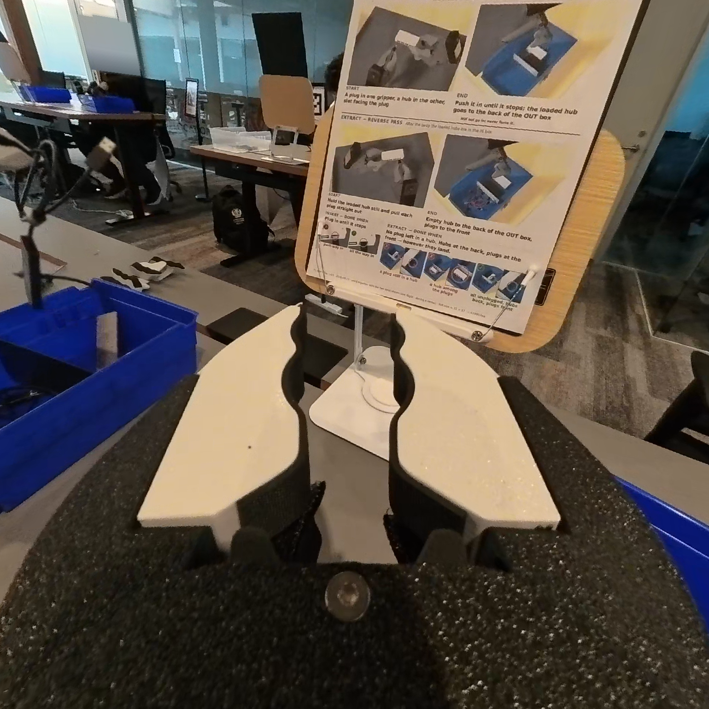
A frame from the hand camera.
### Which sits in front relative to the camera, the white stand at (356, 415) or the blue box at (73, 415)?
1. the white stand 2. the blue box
2

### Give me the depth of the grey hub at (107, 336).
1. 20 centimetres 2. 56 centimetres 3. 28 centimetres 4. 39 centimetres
2

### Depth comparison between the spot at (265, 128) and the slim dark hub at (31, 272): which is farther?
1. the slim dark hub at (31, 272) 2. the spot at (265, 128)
2

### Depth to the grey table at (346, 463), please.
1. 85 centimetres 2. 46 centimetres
2

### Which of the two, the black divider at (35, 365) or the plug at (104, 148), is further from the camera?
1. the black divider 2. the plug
1

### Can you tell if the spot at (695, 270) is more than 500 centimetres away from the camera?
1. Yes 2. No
2

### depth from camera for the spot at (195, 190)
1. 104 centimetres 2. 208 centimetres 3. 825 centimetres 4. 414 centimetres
4

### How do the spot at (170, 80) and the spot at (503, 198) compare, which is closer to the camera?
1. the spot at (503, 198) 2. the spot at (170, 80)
1

